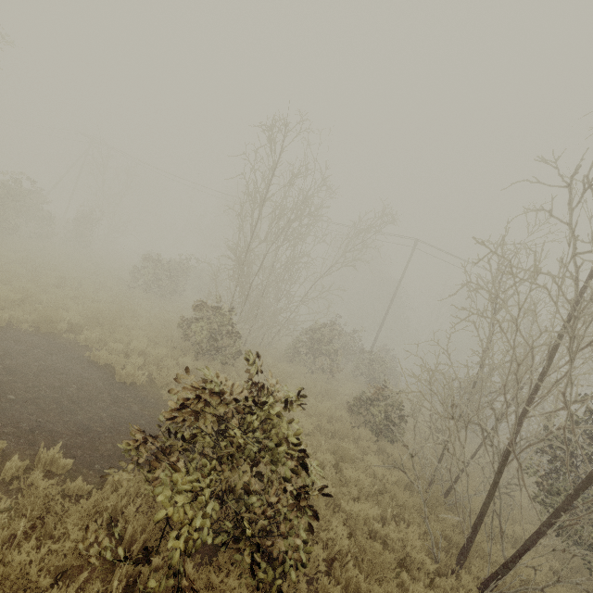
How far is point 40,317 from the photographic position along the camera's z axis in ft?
28.6

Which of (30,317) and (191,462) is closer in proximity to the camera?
(191,462)

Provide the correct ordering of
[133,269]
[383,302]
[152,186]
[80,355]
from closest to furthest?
[80,355] → [133,269] → [383,302] → [152,186]

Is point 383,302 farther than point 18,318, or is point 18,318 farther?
point 383,302

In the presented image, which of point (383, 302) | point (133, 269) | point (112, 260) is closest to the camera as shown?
point (133, 269)

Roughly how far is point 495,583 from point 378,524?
6.59 ft

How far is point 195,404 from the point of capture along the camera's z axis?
313 cm

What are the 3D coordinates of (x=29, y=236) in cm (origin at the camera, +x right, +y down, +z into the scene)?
(-1876, -420, 2081)

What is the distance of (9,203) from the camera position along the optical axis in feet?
52.9

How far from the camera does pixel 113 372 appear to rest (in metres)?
8.30

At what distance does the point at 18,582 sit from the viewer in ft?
8.98

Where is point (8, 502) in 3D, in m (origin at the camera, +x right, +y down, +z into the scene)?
(-3.70, 2.65, 3.81)

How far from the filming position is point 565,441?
4.63 metres

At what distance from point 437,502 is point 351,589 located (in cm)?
413

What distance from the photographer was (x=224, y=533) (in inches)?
134

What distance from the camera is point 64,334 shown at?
925 cm

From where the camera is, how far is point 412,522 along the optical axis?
22.3 feet

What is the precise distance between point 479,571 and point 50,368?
1040 centimetres

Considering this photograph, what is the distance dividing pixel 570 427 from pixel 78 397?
384 inches

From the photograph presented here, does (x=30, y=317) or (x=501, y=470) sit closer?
(x=501, y=470)

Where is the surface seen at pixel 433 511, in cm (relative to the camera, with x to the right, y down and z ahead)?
(326, 513, 706)
